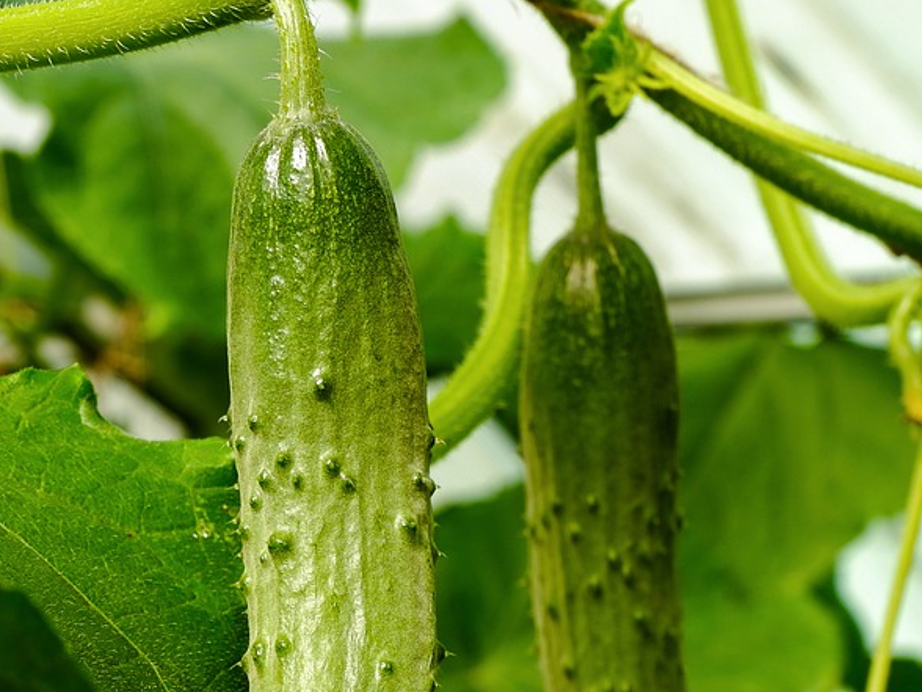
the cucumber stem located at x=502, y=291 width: 0.007 m
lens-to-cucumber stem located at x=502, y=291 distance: 0.405 m
